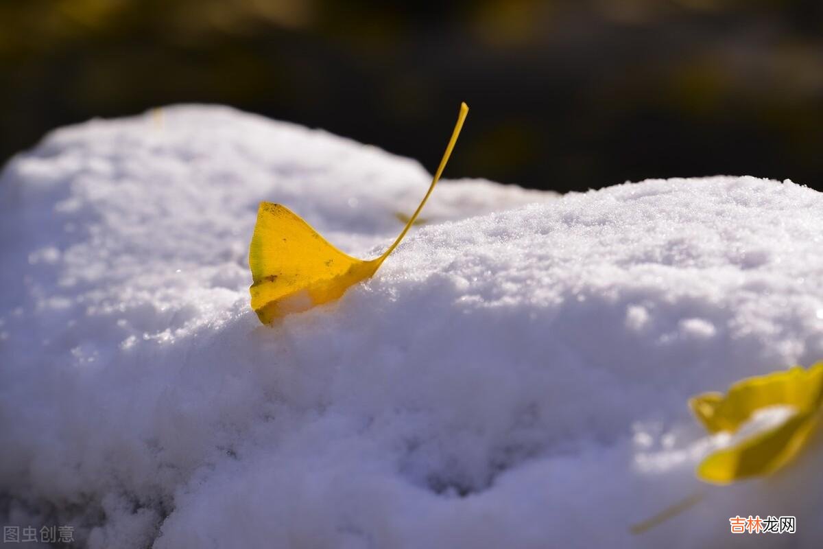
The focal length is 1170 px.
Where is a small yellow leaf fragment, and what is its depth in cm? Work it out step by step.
Location: (311, 256)
Endpoints: (252, 294), (468, 112)
Size in pixels = √((468 - 252)² + (294 - 112)²) = 282 px
True size ≈ 7.5 cm
Distance from the camera = focal length × true size / size in pixels = 1170 × 7.5 / 282 = 31.1 cm
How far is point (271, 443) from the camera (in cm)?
29.6
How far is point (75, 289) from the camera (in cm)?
38.2
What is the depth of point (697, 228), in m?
0.305
